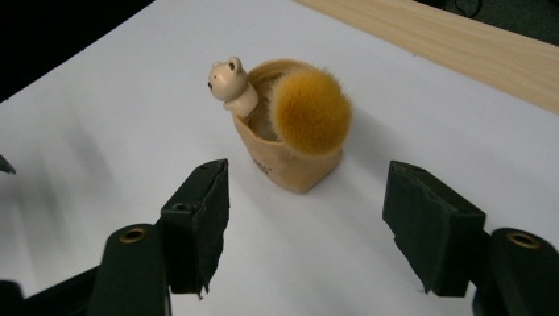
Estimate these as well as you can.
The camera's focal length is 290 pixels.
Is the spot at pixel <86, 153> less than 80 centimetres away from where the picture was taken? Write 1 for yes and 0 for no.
1
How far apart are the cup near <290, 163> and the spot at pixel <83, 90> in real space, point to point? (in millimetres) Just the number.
357
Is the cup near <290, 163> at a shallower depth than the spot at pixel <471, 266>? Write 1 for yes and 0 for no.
0
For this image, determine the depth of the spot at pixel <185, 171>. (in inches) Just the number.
11.1
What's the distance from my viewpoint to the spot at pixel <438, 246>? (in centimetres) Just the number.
7.3
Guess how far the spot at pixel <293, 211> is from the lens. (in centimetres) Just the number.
23.3
